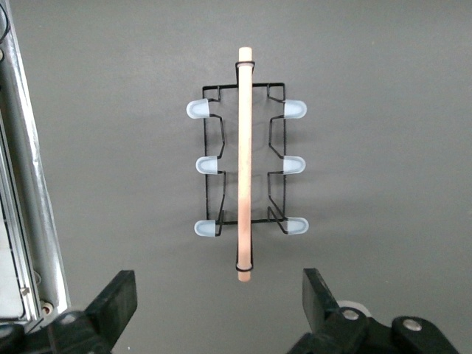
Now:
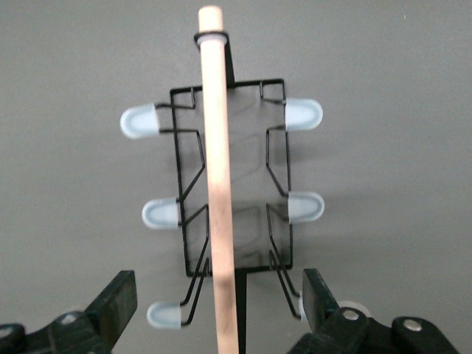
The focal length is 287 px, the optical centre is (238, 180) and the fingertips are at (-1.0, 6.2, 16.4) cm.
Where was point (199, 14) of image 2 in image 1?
[239, 51]
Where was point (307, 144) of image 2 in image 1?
[299, 131]
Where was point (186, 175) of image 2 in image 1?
[210, 149]
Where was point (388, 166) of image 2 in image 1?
[357, 150]
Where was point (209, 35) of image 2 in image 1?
[245, 63]
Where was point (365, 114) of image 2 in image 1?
[341, 111]
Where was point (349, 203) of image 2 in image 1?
[328, 175]
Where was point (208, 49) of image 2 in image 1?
[243, 73]
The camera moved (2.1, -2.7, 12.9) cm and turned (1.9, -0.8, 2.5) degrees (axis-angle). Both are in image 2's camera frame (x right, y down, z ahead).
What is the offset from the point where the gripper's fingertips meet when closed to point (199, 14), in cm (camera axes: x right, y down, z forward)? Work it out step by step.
In image 1: (239, 51)
Lens distortion: small
Corrected for the turn = (239, 51) rotated by (-1.9, 0.8, -2.5) degrees = (238, 62)
Shift in y = 62 - 14 = 48 px
Pixels from centre = 62 - 180 = -118 px
Depth = (focal length * move down - pixels from centre * move ahead) / shift = (287 * (-2.7) - (-118) * 12.9) / 48 = (-774.9 - (-1522.2)) / 48 = 747.3 / 48 = 15.6 cm
Right of the camera = (x - centre x) * depth / focal length = (199 - 238) * 15.6 / 287 = -2.1 cm
Down from the camera = (y - centre y) * depth / focal length = (14 - 180) * 15.6 / 287 = -9.0 cm
From the fingertips = (right, down, depth) - fingertips = (-2.1, -9.0, 15.6) - (-1.0, 6.2, 16.4) = (-1.1, -15.2, -0.8) cm
If I closed now, would that point be between the fingertips? no
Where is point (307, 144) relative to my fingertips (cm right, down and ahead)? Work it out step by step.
In image 1: (299, 131)
Lens distortion: small
Corrected for the turn = (299, 131) rotated by (-1.9, 0.8, -2.5) degrees = (301, 138)
Shift in x = 301 - 307 = -6 px, too small to triangulate
Depth by eye: about 33.6 cm
Right of the camera = (x - centre x) * depth / focal length = (307 - 238) * 33.6 / 287 = 8.1 cm
Down from the camera = (y - centre y) * depth / focal length = (144 - 180) * 33.6 / 287 = -4.2 cm
From the fingertips = (right, down, depth) - fingertips = (8.1, -4.2, 33.6) - (-1.0, 6.2, 16.4) = (9.1, -10.4, 17.2) cm
If I closed now, would that point be between the fingertips? no
